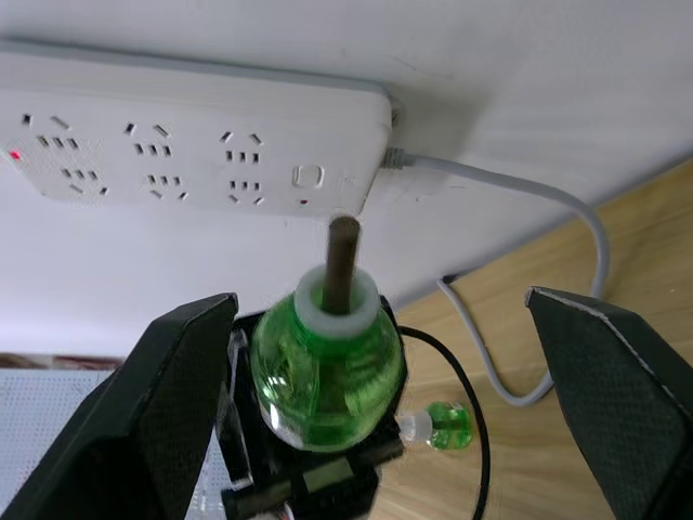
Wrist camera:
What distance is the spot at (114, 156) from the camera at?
20.9 cm
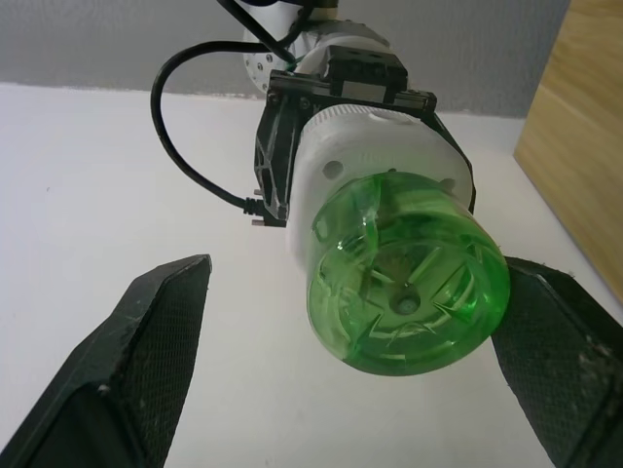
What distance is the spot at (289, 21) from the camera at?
24.2 cm
